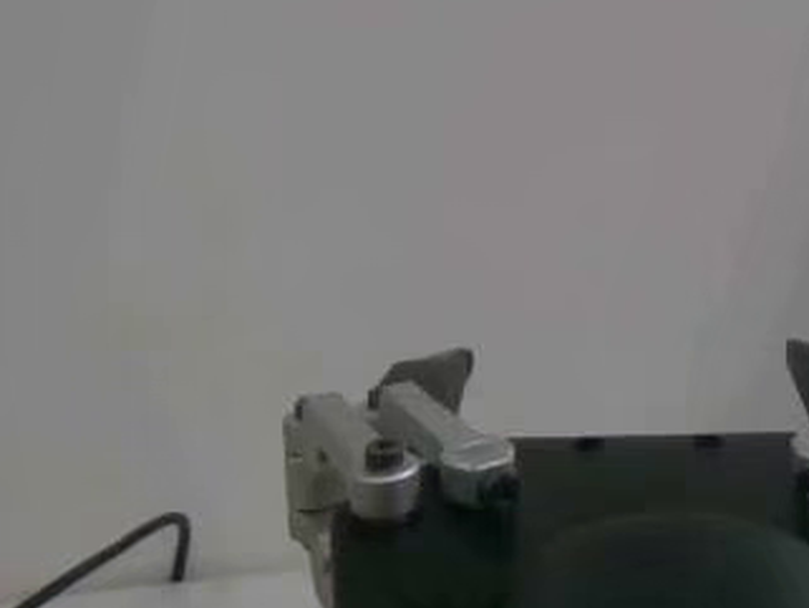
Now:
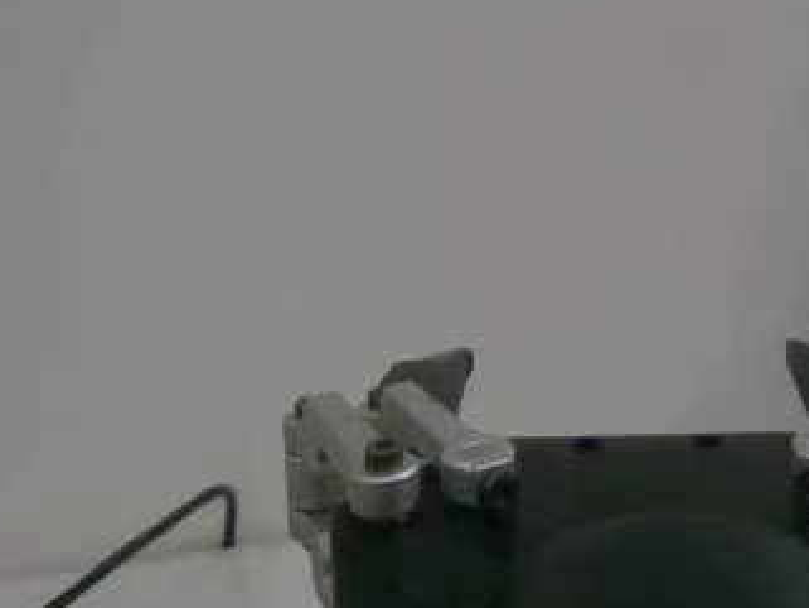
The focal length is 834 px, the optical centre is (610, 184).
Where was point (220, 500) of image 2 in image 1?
[172, 529]
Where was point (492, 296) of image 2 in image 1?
[469, 326]
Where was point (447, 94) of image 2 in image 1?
[435, 118]
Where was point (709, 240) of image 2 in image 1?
[691, 279]
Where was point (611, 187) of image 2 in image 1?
[595, 221]
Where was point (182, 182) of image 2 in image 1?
[157, 194]
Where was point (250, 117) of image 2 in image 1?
[233, 130]
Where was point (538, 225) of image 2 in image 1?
[519, 256]
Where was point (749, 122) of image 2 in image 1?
[736, 162]
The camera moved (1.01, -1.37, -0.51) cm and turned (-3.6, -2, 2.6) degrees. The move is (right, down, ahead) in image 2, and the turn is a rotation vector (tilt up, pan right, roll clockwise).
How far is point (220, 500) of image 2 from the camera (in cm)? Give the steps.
Match in image 1: (172, 529)
Lens distortion: small
Corrected for the turn = (172, 529) rotated by (3.6, 2, -2.6) degrees = (233, 482)
Shift in y = 482 - 500 = -18 px
Pixels from centre = 482 - 184 = 298 px
Depth = (focal length * move down - pixels from centre * move ahead) / shift = (834 * (-1.37) - 298 * (-0.51)) / (-18) = (-1142.58 - (-151.98)) / (-18) = -990.6 / (-18) = 55.0 cm
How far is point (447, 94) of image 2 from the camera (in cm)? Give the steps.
Match in image 1: (435, 118)
Lens distortion: small
Corrected for the turn = (435, 118) rotated by (3.6, 2, -2.6) degrees = (460, 73)
Shift in y = 73 - 94 = -21 px
Pixels from centre = 73 - 184 = -111 px
Depth = (focal length * move down - pixels from centre * move ahead) / shift = (834 * (-1.37) - (-111) * (-0.51)) / (-21) = (-1142.58 - 56.61) / (-21) = -1199.19 / (-21) = 57.1 cm
